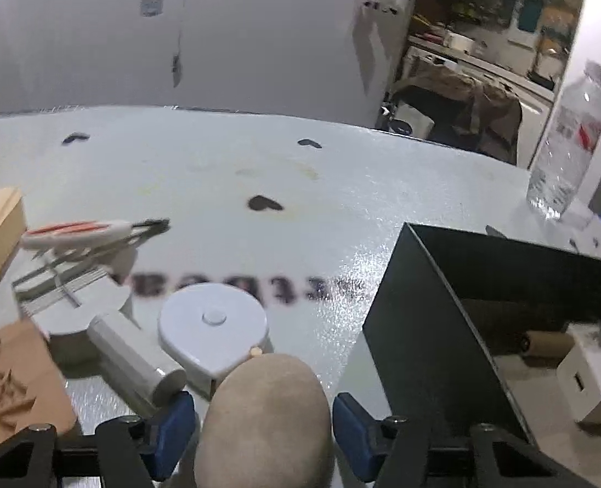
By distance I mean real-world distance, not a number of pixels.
range pixel (x=467, y=396) to pixel (x=210, y=360) - 102 millimeters
depth excess of pixel (x=366, y=169) over pixel (x=467, y=396) - 303 millimeters
camera range to pixel (x=374, y=442) - 98 millimeters
viewer distance to pixel (x=345, y=54) - 1032 millimeters
pixel (x=542, y=56) or pixel (x=344, y=303) nearer camera - pixel (x=344, y=303)
pixel (x=210, y=360) depth - 162 millimeters
